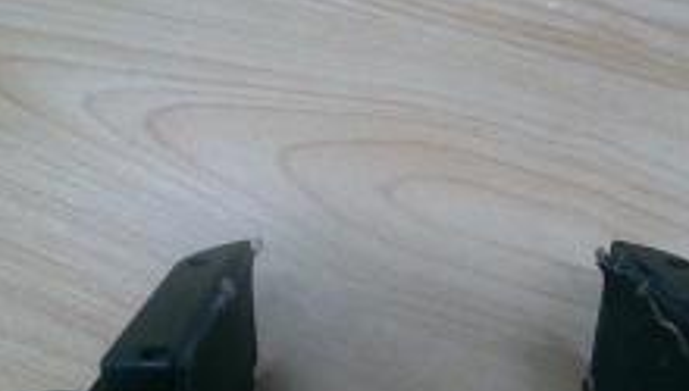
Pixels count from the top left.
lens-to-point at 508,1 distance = 16.0 cm.
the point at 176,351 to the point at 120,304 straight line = 5.4 cm.
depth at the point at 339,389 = 10.7 cm.
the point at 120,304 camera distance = 11.7 cm.
